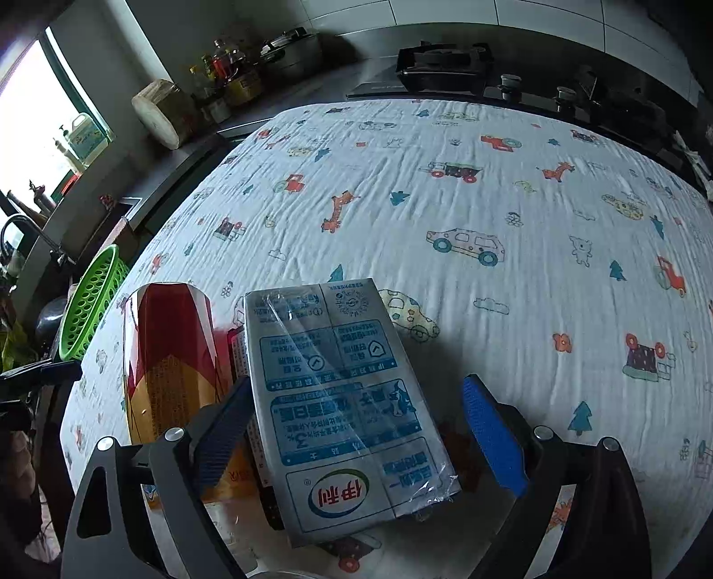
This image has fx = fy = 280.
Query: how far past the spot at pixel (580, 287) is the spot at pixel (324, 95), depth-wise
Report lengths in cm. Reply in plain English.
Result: The spot at pixel (324, 95) sits 36.2 centimeters further back.
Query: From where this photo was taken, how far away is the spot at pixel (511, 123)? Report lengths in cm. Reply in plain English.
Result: Approximately 24.2 centimeters.
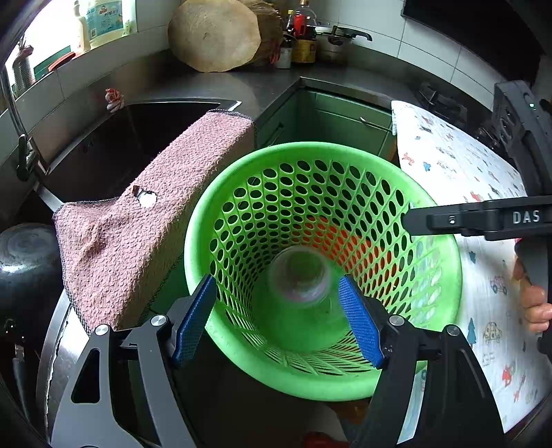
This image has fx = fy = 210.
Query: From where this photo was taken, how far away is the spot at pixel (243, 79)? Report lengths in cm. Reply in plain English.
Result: Approximately 49.8 centimeters.
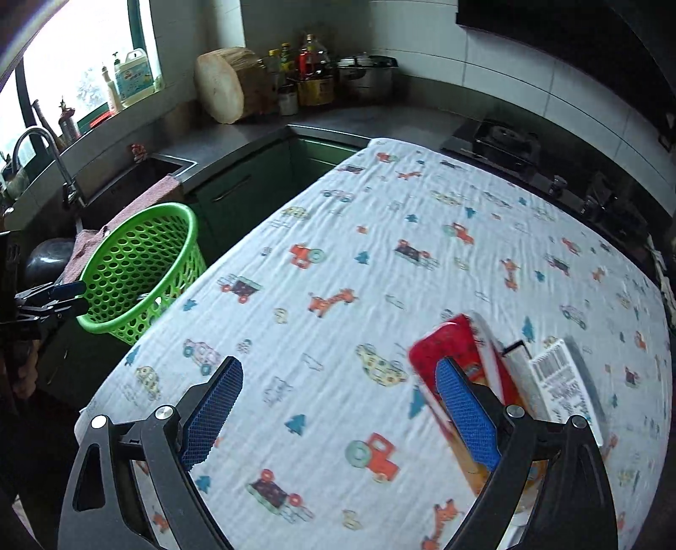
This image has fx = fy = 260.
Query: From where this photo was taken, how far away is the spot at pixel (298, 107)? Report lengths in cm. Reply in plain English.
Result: Approximately 76.3 centimeters.
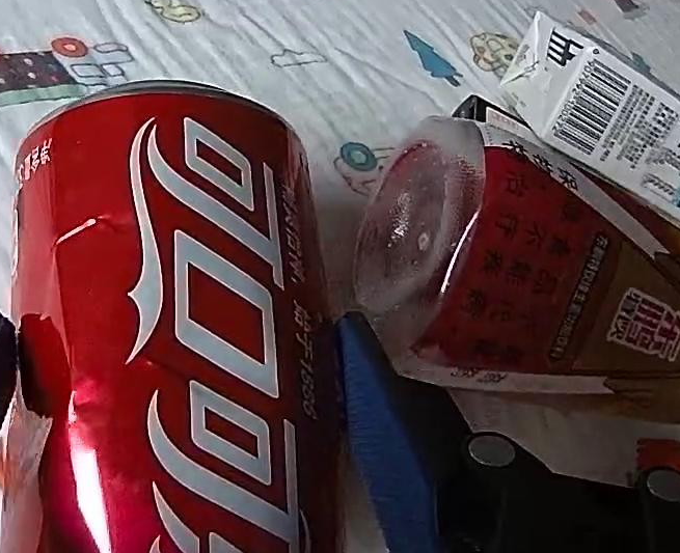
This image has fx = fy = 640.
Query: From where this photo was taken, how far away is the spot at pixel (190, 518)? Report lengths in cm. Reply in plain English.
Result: Approximately 8.8 centimeters.
